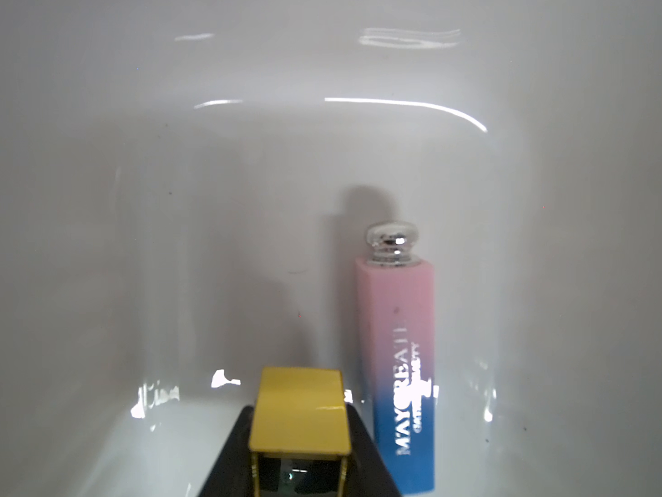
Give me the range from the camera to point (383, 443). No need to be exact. 10cm
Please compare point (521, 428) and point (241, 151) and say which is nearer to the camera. point (241, 151)
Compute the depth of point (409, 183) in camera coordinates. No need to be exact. 10cm
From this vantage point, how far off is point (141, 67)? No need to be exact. 9cm
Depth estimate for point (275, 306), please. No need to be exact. 11cm
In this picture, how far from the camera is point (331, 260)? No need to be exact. 11cm
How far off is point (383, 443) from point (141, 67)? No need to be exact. 13cm
